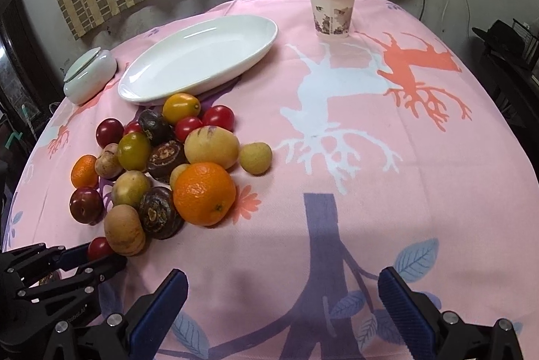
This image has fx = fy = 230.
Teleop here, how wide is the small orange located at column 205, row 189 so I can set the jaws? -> 4.6 cm
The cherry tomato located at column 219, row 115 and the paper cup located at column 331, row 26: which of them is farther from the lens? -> The paper cup
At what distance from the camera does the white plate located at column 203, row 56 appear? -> 28.6 cm
